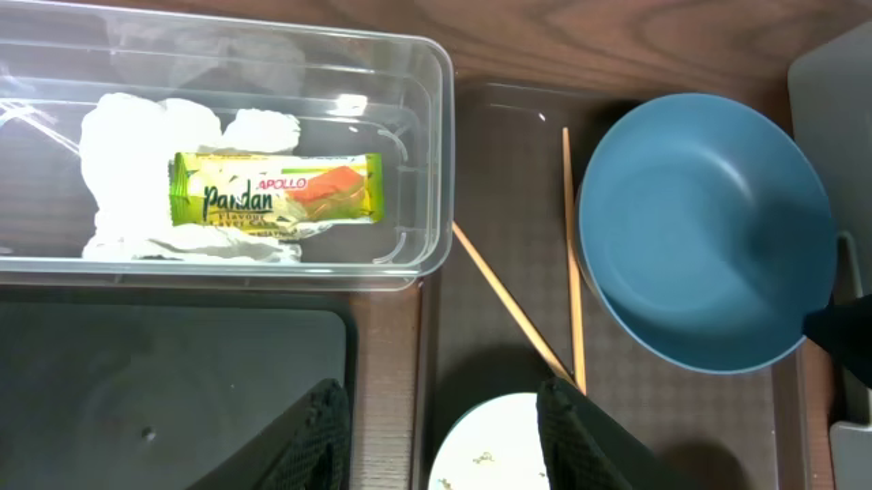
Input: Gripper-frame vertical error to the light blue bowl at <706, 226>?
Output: down 0.07 meters
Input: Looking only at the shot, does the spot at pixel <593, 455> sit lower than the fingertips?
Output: yes
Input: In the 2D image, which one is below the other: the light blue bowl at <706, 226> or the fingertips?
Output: the fingertips
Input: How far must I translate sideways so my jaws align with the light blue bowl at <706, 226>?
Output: right 0.22 meters
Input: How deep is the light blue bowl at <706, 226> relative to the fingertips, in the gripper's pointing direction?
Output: 0.26 meters
